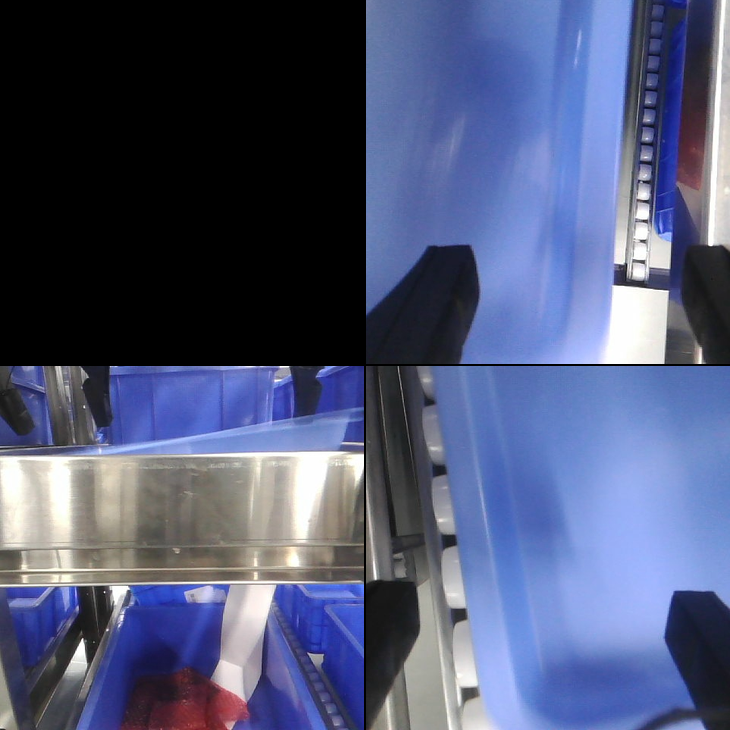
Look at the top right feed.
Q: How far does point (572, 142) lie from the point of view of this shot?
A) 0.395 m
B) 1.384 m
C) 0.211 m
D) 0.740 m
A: C
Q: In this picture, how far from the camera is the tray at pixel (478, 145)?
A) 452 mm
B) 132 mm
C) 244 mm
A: C
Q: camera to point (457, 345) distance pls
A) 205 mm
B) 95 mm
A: B
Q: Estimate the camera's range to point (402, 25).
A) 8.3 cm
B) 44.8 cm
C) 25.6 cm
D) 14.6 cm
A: C
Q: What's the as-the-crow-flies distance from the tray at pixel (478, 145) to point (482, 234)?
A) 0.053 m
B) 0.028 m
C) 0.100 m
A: A
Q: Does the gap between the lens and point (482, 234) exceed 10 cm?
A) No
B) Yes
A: B
